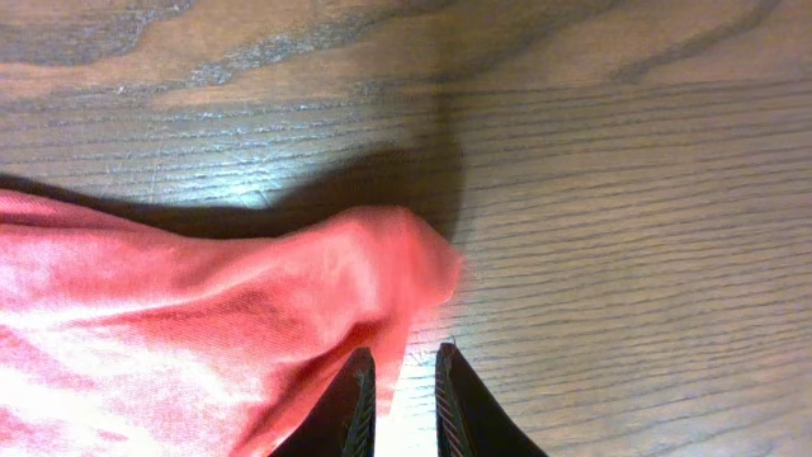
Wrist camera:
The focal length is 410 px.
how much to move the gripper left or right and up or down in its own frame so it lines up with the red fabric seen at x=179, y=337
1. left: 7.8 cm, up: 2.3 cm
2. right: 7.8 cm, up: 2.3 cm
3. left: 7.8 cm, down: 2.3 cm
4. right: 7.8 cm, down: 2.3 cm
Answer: 3. left: 7.8 cm, down: 2.3 cm
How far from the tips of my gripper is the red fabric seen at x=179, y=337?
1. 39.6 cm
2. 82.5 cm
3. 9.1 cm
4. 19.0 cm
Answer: 3. 9.1 cm
